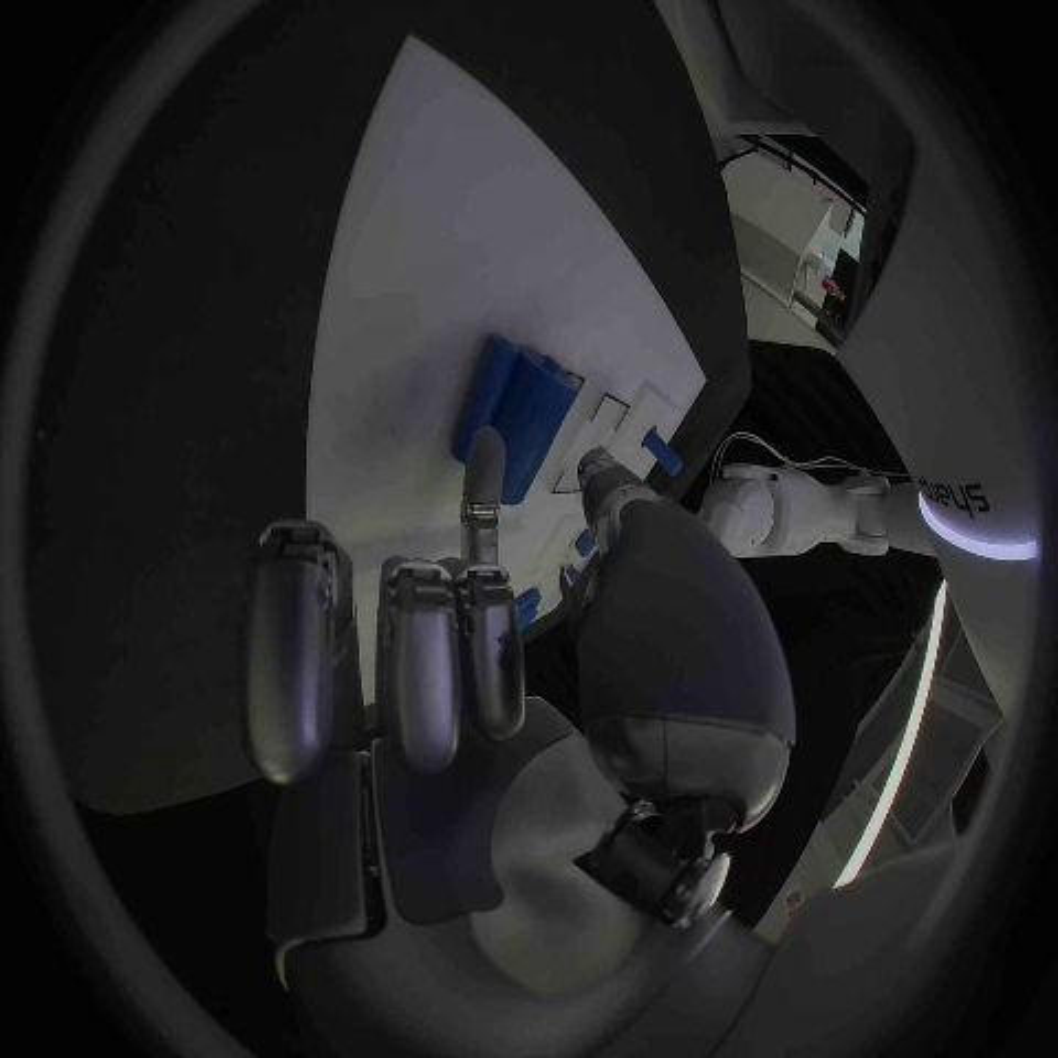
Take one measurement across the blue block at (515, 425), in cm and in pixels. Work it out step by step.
Real span ≈ 2.7 cm
Edges: (493, 414), (549, 442)
Span in the image = sqrt((549 - 493)^2 + (442 - 414)^2) = 63 px
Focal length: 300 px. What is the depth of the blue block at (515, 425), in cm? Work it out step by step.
Distance = focal length * real span / span in the image = 300 * 2.7 / 63 = 12.9 cm
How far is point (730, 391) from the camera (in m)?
0.411
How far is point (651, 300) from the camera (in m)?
0.166
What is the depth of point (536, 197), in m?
0.090
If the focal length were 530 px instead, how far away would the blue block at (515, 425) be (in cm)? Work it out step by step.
Distance = focal length * real span / span in the image = 530 * 2.7 / 63 = 22.7 cm
